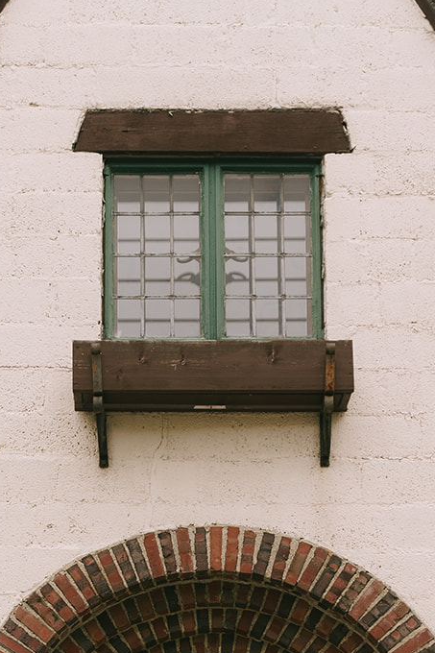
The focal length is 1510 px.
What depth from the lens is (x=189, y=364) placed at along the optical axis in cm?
834

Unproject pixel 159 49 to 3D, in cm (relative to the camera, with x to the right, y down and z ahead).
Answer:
(-35, -166, 926)

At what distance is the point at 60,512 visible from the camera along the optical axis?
8440mm

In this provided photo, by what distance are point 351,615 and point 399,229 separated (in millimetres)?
2279

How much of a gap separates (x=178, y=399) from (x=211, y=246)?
1.02 m

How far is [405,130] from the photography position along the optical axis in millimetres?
9110

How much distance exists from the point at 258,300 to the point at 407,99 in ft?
4.96

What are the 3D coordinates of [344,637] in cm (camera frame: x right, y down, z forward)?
(72, 176, 847)

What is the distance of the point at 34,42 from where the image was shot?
9.23 meters

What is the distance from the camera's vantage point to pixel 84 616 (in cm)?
831

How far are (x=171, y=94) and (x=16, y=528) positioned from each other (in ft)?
9.05

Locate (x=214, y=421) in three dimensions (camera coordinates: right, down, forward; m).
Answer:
(-0.02, 0.54, 8.63)

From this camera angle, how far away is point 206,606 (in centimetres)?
865

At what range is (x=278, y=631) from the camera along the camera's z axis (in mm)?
8663

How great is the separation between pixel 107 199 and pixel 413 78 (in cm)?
198

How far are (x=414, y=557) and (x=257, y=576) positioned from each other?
885mm

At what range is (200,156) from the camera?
906cm

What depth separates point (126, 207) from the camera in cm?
909
